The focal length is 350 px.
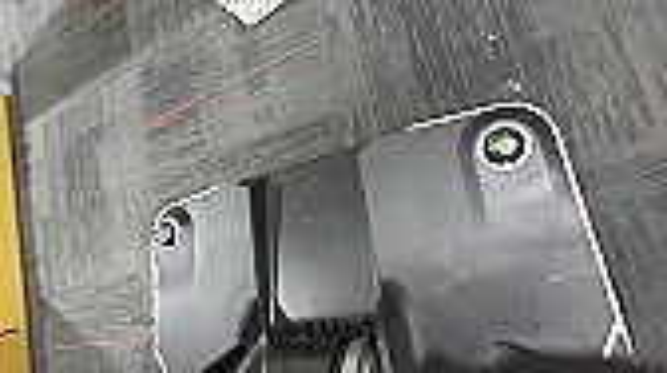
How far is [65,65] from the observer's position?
4.080 feet

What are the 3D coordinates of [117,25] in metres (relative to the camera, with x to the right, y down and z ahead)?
(-0.676, -0.537, 1.127)

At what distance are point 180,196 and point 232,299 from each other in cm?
53.4

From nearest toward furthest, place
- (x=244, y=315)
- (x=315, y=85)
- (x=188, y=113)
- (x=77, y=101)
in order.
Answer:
(x=244, y=315) < (x=315, y=85) < (x=188, y=113) < (x=77, y=101)

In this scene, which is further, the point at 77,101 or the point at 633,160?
the point at 77,101

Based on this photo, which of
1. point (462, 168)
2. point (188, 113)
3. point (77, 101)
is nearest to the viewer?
point (462, 168)

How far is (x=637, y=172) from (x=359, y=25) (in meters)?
0.582

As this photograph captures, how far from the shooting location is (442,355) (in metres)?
0.390

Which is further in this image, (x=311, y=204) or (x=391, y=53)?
(x=391, y=53)

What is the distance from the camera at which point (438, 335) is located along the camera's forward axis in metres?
0.394

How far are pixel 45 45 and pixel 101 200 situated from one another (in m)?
0.690

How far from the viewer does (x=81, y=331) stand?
3.785 feet

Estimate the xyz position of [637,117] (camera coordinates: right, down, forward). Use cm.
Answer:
(50.6, -11.7, 55.4)

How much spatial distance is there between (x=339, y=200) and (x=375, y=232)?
8.7 centimetres

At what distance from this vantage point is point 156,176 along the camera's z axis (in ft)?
3.367

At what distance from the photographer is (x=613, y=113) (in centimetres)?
56.8

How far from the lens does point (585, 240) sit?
34.6 cm

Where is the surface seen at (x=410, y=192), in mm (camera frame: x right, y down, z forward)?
(109, 4, 433)

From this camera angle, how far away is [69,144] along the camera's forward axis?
48.04 inches

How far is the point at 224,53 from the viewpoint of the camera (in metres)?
0.930

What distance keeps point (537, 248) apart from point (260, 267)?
0.374 meters

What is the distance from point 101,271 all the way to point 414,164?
1.124 metres
